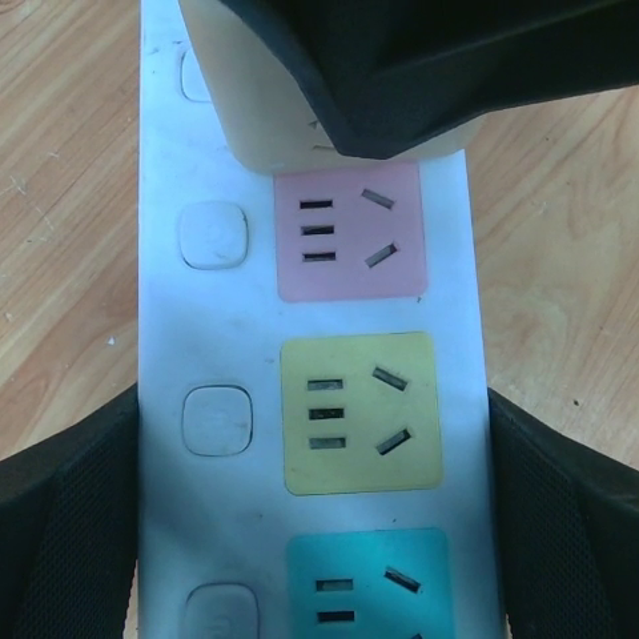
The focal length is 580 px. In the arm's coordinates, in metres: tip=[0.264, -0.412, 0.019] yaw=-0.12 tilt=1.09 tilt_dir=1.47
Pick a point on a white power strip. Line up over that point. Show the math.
White power strip: pixel (318, 515)
Going straight down, the gripper lands at: (324, 396)
Offset right in the picture ≈ 0.000 m
Offset up in the picture ≈ -0.027 m
Picture right, in the arm's axes = (cos(yaw), sin(yaw)) = (cos(-0.12), sin(-0.12)) = (0.993, -0.120)
Picture up, in the arm's axes = (-sin(yaw), cos(yaw)) = (0.120, 0.993)
Move = offset right · picture right + offset up · picture up = 0.000 · (0.993, -0.120) + (-0.027) · (0.120, 0.993) = (-0.003, -0.027) m
Target = tip + move = (0.264, -0.412) + (-0.003, -0.027) = (0.261, -0.439) m
Length of the move = √((-0.003)² + (-0.027)²) = 0.027 m
Lined up before moving (within 0.02 m)? 0.027 ≥ 0.02, so no
